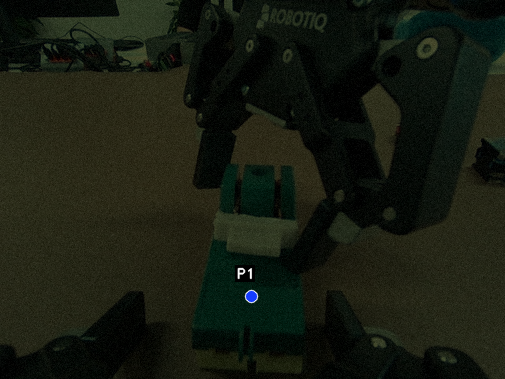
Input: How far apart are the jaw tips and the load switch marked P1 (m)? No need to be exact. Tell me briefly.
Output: About 0.04 metres straight-line.
